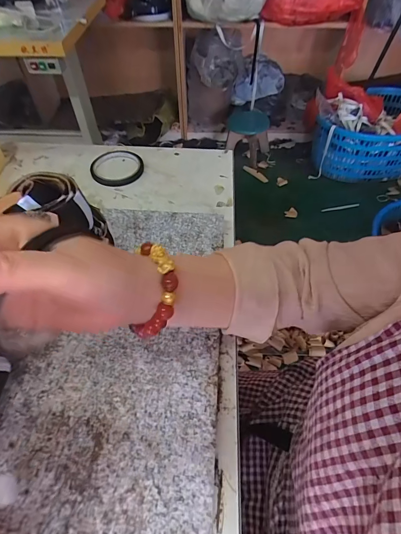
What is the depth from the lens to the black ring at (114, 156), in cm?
55.9
